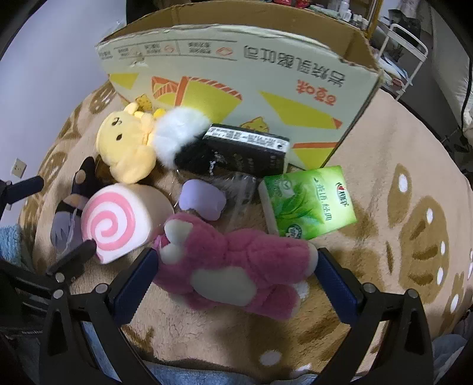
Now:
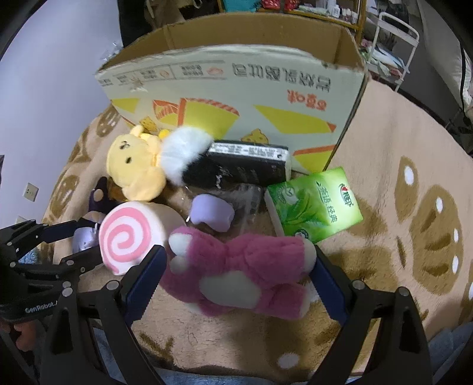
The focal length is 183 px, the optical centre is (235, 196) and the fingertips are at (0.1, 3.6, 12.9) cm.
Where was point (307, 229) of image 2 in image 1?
[301, 225]
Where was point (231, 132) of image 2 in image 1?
[231, 117]
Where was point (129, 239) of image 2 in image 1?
[112, 227]
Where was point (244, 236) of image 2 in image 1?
[247, 232]
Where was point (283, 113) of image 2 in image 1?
[289, 103]
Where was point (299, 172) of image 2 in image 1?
[296, 166]
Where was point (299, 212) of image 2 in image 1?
[294, 206]
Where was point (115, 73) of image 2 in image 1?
[117, 45]
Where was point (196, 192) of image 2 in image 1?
[188, 176]
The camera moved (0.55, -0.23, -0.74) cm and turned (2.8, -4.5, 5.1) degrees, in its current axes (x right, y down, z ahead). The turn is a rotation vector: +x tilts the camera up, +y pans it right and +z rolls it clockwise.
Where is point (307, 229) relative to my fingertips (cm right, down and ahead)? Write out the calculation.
In image 1: (301, 225)
Lens distortion: small
Corrected for the turn = (301, 225) rotated by (-2.8, 4.5, -5.1) degrees = (321, 228)
Parallax in x = 321 - 307 = 14 px
Pixels from centre = 321 - 235 = 86 px
Depth = (focal length * move right - pixels from centre * move ahead) / parallax = (183 * 0.55 - 86 * (-0.74)) / 14 = (100.65 - (-63.64)) / 14 = 164.29 / 14 = 11.7 cm
Right of the camera ~ 5.0 cm
Down from the camera ~ 2.3 cm
Offset = (right, down, depth) - fingertips = (5.0, 2.3, 11.7) - (0.1, 3.6, 12.9) = (4.9, -1.3, -1.2) cm
If I closed now, would that point be between the fingertips? maybe
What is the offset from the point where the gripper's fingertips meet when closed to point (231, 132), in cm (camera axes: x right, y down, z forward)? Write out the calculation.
In image 1: (231, 117)
Lens distortion: small
Corrected for the turn = (231, 117) rotated by (-2.8, 4.5, -5.1) degrees = (239, 127)
Parallax in x = 239 - 231 = 8 px, too small to triangulate
Depth ~ 14.9 cm
Right of the camera ~ -0.3 cm
Down from the camera ~ -5.4 cm
Offset = (right, down, depth) - fingertips = (-0.3, -5.4, 14.9) - (0.1, 3.6, 12.9) = (-0.4, -9.0, 2.0) cm
If I closed now, would that point be between the fingertips? no
